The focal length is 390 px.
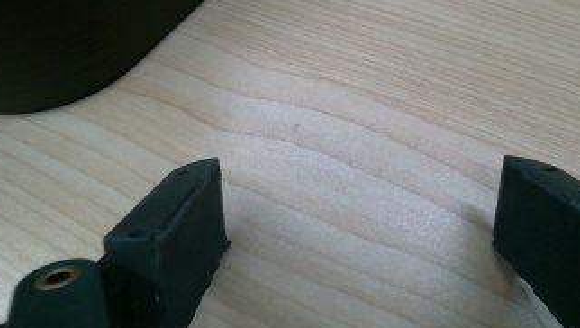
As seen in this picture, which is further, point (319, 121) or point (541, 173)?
point (319, 121)

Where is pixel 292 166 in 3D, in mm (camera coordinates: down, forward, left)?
(1, 115, -1)

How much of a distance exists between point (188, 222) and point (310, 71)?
0.255 ft

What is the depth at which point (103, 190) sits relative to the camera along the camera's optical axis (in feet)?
0.381

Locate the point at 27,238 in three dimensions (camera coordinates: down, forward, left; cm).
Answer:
(2.0, 11.1, 6.9)

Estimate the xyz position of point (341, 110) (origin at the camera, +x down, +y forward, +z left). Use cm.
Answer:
(-1.7, 12.3, -1.6)

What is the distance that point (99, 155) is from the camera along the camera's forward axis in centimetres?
12.2

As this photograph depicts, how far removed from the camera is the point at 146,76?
13.5cm

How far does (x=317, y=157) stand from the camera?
11.5 centimetres

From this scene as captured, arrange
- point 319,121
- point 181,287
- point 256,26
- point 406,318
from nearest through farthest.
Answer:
point 181,287, point 406,318, point 319,121, point 256,26

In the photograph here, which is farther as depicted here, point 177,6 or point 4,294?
point 177,6

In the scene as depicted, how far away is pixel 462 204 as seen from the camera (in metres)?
0.105

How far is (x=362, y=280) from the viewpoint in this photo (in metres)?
0.098

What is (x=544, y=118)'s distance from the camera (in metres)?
0.116

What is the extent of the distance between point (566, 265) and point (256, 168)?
7.9 cm

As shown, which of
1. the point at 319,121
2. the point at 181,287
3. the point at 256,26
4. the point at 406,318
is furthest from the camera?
the point at 256,26

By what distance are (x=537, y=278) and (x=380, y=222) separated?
0.132ft

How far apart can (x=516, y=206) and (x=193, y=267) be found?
0.065 metres

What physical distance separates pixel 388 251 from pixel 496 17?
10.0 centimetres

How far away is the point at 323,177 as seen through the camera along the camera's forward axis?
11.2 cm

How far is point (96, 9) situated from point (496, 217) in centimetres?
12.3

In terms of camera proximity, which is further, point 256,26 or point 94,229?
point 256,26

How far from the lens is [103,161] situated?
0.121 m
